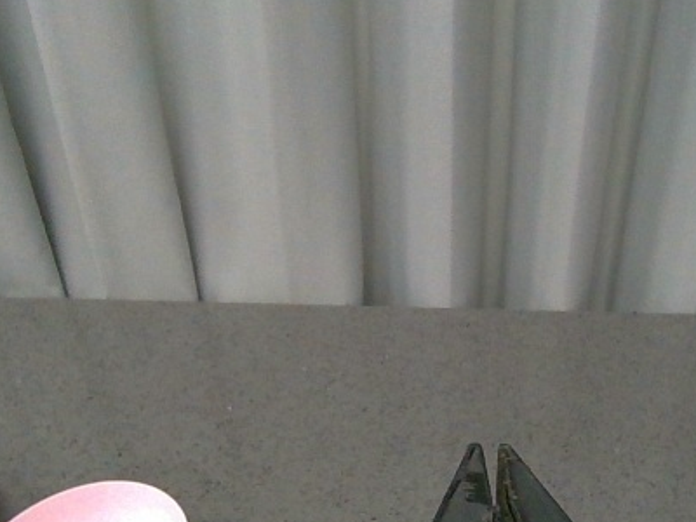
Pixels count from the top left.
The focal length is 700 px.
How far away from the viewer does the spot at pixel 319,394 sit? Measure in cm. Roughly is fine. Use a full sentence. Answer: Relative to the camera, the spot at pixel 319,394 sits at a depth of 59cm.
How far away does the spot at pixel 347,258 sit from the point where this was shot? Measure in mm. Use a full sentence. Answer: The range from the camera to the spot at pixel 347,258 is 706mm.
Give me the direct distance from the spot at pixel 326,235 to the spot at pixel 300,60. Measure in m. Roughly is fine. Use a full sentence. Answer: The real-world distance between the spot at pixel 326,235 and the spot at pixel 300,60 is approximately 0.17m.
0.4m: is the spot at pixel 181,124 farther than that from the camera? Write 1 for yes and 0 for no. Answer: 1
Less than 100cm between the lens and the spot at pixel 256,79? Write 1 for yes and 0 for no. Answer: 1
